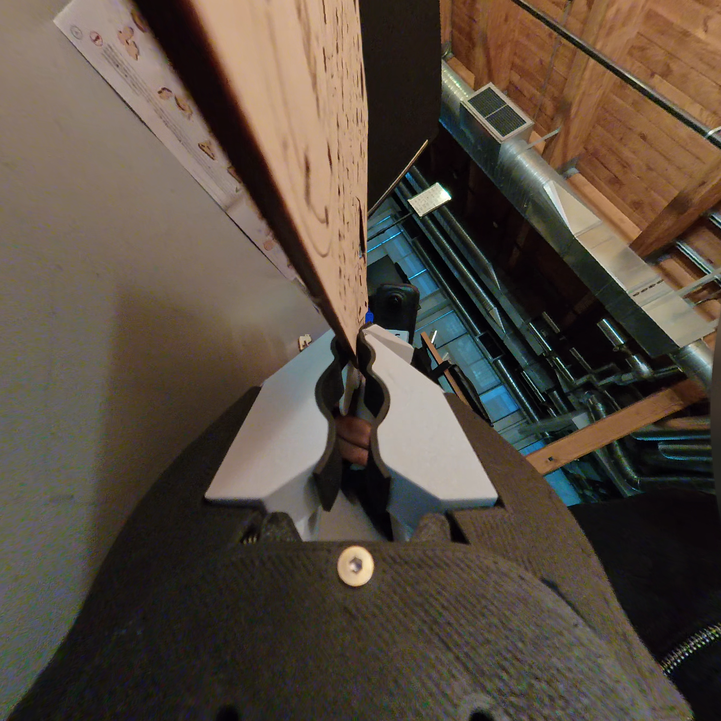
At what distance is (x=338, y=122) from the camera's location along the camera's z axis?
0.08m

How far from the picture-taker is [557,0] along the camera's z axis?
2.56 m

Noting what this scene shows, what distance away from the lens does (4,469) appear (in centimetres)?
7.4

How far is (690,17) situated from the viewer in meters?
1.91

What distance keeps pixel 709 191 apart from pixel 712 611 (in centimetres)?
301.3

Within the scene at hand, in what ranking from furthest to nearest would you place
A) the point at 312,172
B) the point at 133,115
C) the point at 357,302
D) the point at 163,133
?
the point at 163,133, the point at 133,115, the point at 357,302, the point at 312,172

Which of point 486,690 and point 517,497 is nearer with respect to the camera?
point 486,690

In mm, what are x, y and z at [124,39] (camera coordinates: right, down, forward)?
(-189, -257, 243)

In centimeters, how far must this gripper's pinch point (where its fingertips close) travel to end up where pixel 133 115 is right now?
30.1

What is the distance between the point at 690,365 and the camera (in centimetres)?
219.6

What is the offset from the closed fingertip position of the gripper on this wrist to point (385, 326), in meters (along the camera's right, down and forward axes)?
(0.026, -0.022, 0.168)

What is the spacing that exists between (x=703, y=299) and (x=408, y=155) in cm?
341.2

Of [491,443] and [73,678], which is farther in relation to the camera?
[491,443]

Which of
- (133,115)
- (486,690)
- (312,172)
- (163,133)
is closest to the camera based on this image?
(486,690)

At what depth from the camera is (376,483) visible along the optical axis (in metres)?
0.08

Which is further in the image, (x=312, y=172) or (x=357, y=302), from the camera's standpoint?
(x=357, y=302)

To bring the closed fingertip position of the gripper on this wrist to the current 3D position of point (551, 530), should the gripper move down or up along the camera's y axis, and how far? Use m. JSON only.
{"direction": "down", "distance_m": 0.048}

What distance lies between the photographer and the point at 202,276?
228mm

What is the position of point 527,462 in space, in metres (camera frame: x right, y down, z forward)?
(0.040, 0.024, 0.072)

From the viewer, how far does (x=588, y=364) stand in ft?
13.44

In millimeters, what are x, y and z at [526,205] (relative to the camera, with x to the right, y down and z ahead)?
(1577, -1474, 2871)

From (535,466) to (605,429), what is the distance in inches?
26.01

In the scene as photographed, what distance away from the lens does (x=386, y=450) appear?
0.247 feet

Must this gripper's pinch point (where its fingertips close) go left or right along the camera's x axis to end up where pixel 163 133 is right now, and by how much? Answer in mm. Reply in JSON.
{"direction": "left", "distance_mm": 190}

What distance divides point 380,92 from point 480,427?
57.1cm

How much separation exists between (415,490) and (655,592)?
0.26 metres
